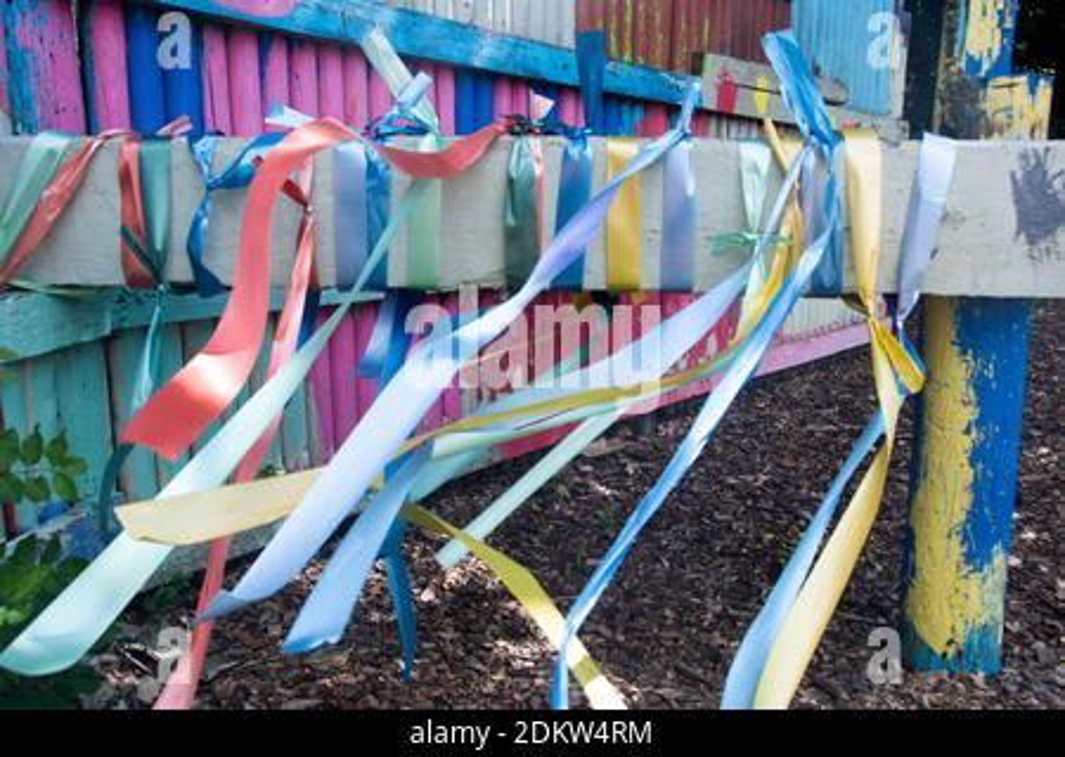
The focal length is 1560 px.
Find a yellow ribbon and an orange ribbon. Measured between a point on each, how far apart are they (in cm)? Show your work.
Yellow ribbon: at (874, 481), depth ≈ 113.4 cm
Orange ribbon: at (254, 455), depth ≈ 119.0 cm
Gap across the image ≈ 46.1 cm
Depth gap = 119.0 - 113.4 = 5.6 cm
Distance = sqrt(gap across the image^2 + depth gap^2) = sqrt(46.1^2 + 5.6^2) = 46.4 cm
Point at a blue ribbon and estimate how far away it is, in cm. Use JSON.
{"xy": [751, 346], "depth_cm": 115.4}
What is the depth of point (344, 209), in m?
1.271
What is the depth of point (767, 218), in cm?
125.6
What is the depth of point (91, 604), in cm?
106.6
